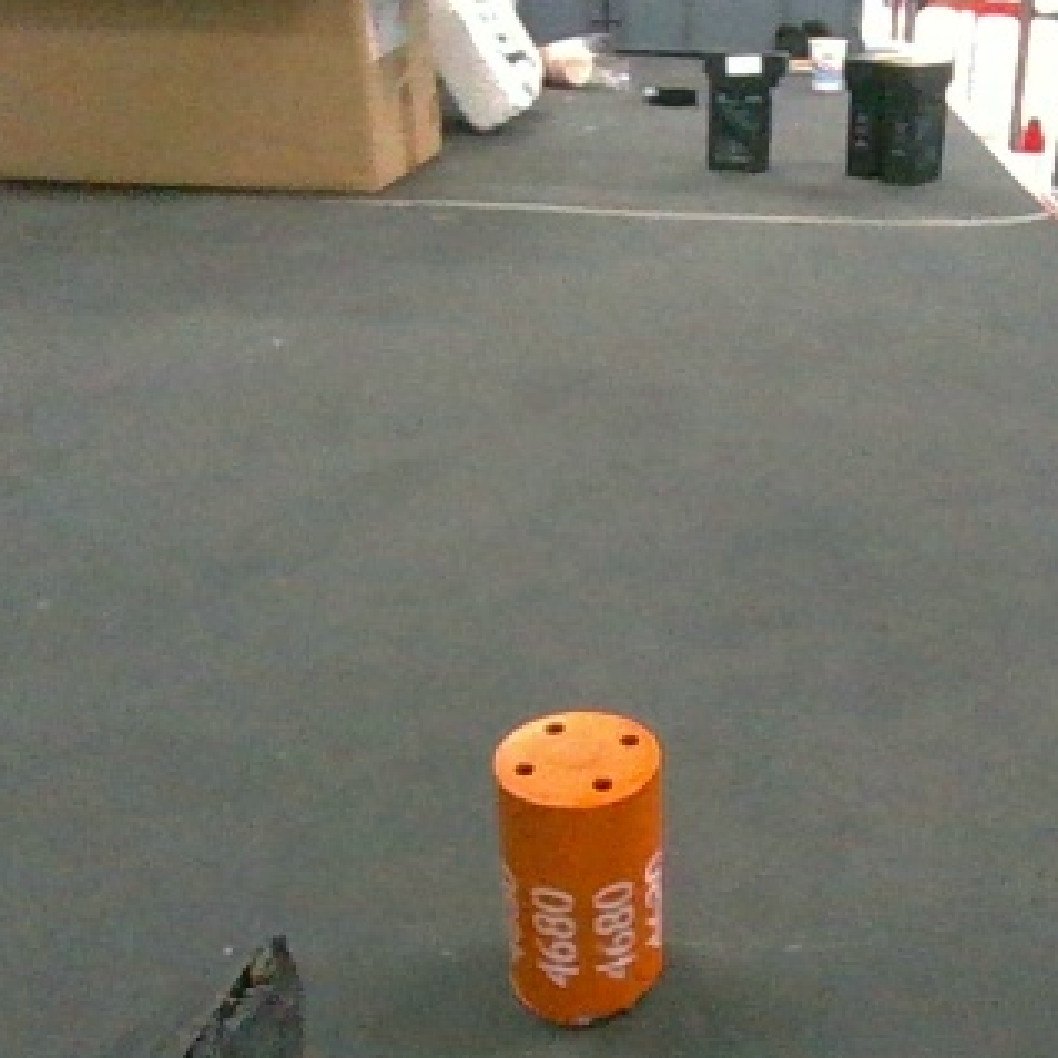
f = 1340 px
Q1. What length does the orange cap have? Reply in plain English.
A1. End to end, the orange cap spans about 0.090 m.

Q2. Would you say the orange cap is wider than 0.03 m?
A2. yep

